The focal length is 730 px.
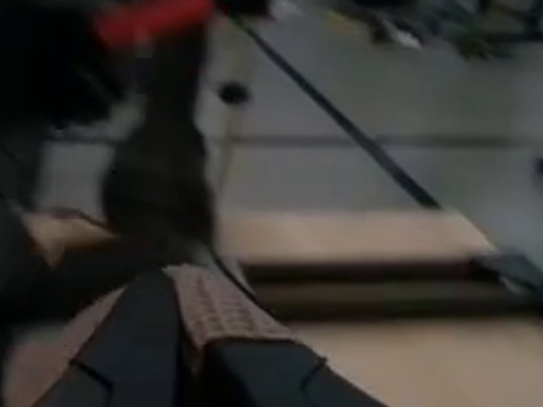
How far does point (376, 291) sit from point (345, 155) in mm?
2229

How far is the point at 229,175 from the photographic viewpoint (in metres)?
2.59

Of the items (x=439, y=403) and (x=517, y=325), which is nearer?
(x=439, y=403)

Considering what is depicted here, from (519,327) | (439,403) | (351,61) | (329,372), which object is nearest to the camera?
(329,372)

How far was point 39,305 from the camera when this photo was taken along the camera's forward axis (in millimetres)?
203

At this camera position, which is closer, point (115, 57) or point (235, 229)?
point (115, 57)

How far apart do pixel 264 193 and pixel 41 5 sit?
7.407ft

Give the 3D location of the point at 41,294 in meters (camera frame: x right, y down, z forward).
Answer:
(-0.067, 0.027, 0.205)

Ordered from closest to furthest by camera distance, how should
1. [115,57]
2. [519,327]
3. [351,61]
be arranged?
[115,57] → [519,327] → [351,61]

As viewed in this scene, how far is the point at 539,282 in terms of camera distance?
2.460ft

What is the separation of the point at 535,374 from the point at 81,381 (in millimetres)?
647

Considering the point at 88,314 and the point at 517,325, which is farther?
the point at 517,325

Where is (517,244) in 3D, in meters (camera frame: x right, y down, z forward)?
(0.747, 0.128, 2.512)

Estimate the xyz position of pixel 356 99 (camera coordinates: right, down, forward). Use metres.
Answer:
(0.363, -0.474, 3.442)

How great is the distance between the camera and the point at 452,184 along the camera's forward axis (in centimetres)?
281.8

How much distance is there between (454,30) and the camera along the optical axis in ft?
14.69

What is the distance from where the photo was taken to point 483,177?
2.92 meters

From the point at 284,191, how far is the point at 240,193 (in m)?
0.16

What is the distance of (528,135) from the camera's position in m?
3.37

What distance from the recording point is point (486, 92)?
148.40 inches

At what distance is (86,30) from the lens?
28.3 centimetres

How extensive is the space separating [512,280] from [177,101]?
0.39m

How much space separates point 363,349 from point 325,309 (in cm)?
4.7
